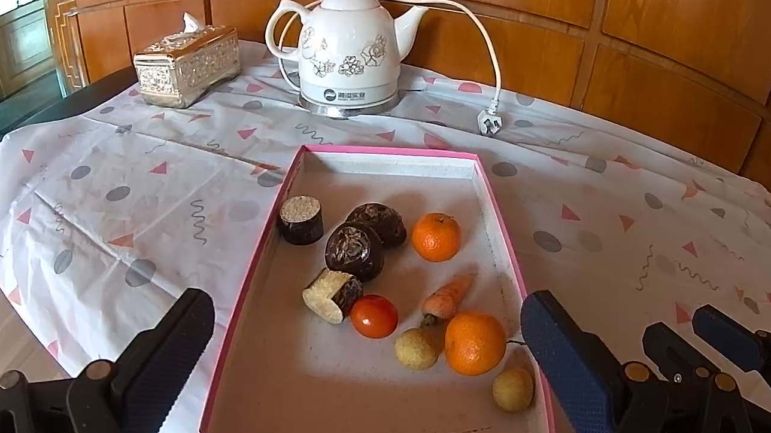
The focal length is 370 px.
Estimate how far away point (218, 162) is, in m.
0.408
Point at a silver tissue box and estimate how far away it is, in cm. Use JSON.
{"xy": [187, 66], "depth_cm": 51.7}
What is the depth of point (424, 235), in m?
0.274
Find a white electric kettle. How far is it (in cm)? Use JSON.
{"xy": [348, 48], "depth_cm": 45.7}
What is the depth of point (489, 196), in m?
0.319
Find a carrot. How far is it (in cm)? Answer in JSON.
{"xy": [448, 296], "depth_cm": 23.5}
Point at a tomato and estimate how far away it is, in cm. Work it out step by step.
Pixel: (374, 316)
Edges: (358, 333), (390, 300)
Apparent span = √((390 - 358)² + (333 - 300)²) = 46 px
Real span ≈ 2.9 cm
Depth = focal length · real span / apparent span = 370 · 2.9 / 46 = 23.3 cm
